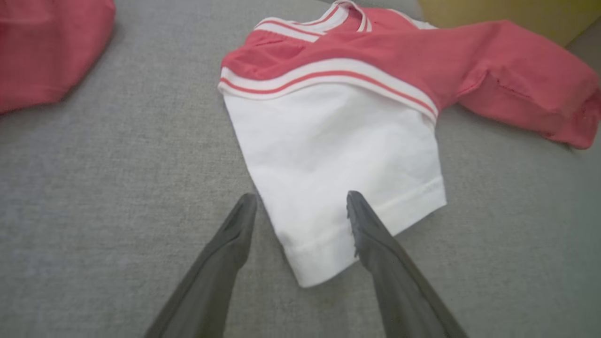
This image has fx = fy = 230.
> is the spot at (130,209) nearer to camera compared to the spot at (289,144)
Yes.
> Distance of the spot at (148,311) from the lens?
8.4 centimeters.
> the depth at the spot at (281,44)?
15.9 centimeters.
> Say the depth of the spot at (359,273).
11.1 centimeters.
